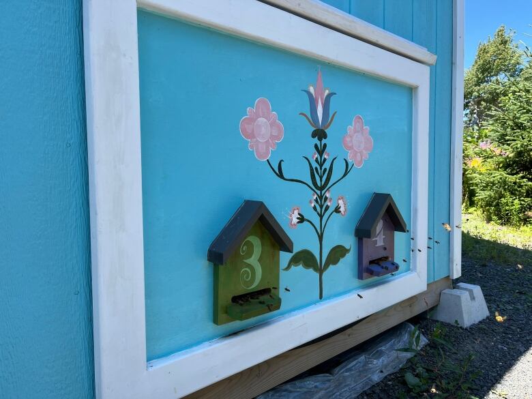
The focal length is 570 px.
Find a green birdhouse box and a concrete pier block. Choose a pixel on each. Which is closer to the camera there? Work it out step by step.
Green birdhouse box: at (247, 264), depth ≈ 161.0 cm
Concrete pier block: at (462, 305), depth ≈ 258.5 cm
Comparison: 161.0 < 258.5
Closer to the camera: green birdhouse box
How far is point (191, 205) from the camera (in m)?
1.515
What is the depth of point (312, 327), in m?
1.807
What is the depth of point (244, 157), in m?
1.629
